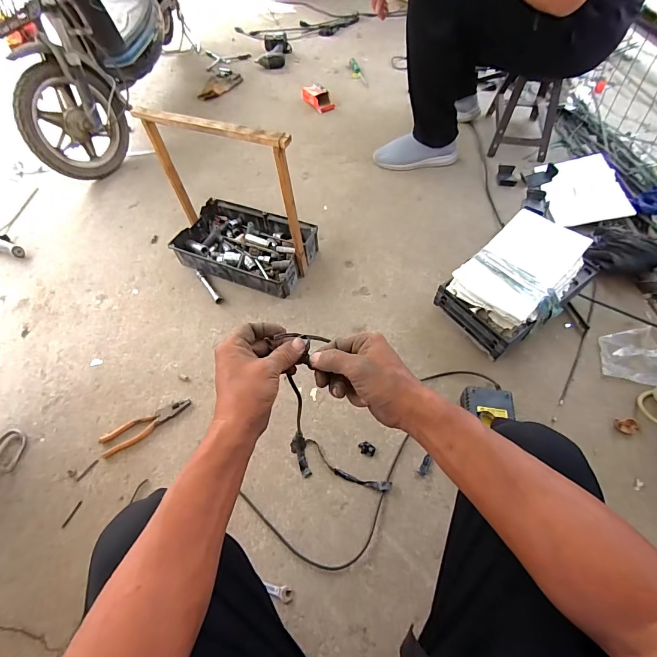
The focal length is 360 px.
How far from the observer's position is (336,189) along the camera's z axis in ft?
3.65

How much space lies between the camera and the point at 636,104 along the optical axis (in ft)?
3.35

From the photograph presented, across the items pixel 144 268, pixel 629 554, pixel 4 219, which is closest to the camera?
pixel 629 554

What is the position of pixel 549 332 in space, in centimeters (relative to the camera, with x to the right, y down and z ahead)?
(50.3, 0.9, 81.0)

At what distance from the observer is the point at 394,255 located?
3.139 feet

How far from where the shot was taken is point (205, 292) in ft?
3.01

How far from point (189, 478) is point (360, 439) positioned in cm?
46.9

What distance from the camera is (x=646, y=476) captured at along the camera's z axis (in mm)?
638

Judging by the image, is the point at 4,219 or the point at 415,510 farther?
the point at 4,219

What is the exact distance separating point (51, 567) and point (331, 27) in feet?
6.97

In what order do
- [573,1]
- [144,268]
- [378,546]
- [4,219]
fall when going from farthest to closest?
[4,219], [144,268], [573,1], [378,546]

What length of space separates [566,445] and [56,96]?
1462mm

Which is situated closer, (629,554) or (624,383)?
(629,554)

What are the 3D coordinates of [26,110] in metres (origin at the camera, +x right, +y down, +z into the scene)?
(-0.825, -0.594, 0.971)

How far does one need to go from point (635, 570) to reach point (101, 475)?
80.4 cm

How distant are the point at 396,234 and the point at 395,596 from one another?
2.676 feet

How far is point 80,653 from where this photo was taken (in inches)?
9.97

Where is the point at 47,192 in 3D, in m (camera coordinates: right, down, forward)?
(-0.918, -0.444, 1.163)

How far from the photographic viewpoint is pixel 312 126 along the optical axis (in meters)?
1.29

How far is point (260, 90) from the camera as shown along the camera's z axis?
1.44m

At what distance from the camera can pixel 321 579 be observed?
600 mm

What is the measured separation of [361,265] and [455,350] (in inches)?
12.91

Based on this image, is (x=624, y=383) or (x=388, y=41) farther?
(x=388, y=41)
